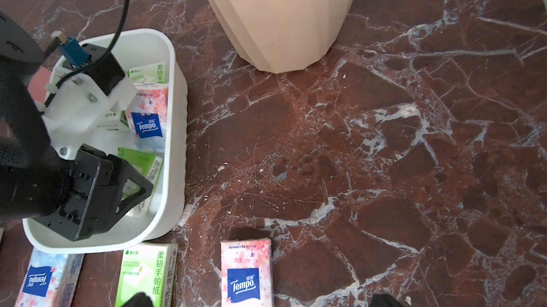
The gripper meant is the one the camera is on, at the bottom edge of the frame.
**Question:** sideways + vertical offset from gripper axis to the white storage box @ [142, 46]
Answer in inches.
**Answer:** 6.2 inches to the left / 3.6 inches up

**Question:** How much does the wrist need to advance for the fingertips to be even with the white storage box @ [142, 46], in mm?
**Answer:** 270 millimeters

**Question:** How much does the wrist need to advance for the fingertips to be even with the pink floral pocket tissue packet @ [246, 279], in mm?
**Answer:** 97 millimeters

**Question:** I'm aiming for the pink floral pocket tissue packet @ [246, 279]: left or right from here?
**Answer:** left

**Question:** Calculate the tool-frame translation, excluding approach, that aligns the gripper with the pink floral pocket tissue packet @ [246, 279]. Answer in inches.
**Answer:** 0.6 inches to the left / 4.1 inches down

